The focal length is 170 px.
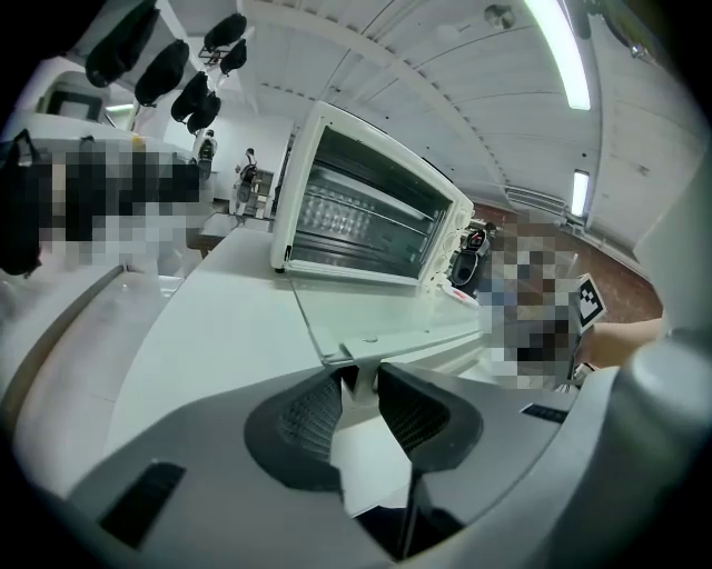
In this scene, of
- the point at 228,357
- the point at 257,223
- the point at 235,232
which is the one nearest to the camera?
the point at 228,357

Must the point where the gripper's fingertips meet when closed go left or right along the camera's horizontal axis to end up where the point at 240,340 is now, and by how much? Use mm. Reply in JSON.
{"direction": "left", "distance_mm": 112}

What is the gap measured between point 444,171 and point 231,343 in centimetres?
527.2

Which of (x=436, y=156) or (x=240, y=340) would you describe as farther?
(x=436, y=156)

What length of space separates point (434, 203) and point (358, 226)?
19.6 centimetres

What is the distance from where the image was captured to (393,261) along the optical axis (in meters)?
0.398

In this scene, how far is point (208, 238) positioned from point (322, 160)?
0.683m

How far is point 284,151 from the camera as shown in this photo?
3449mm

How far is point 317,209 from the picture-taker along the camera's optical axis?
27.3cm

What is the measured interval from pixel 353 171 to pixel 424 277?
29.9cm

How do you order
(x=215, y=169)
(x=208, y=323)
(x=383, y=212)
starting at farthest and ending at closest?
(x=215, y=169), (x=383, y=212), (x=208, y=323)

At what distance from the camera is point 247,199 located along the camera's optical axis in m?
2.961

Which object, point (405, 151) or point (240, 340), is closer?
point (240, 340)

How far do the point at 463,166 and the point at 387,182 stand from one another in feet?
14.061

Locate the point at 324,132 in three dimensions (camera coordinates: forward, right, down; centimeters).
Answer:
(19.4, -4.7, -21.8)

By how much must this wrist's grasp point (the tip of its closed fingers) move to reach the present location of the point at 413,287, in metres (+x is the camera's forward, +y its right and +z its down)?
(0.304, 0.135, -0.041)

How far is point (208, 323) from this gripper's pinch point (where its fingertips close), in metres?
0.162

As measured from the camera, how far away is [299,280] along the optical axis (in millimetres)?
269

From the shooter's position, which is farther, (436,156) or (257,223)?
(436,156)

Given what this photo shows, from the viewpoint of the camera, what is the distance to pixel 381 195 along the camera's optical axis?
0.303 m

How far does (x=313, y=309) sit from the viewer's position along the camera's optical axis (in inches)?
7.23

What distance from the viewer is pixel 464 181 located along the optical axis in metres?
3.543

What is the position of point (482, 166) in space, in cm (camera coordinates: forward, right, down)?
(250.8, 252.3, -235.1)

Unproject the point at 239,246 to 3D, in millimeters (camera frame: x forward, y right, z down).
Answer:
(332, -265, -83)

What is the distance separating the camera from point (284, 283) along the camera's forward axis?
9.87 inches

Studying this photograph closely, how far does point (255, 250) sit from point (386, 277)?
0.298m
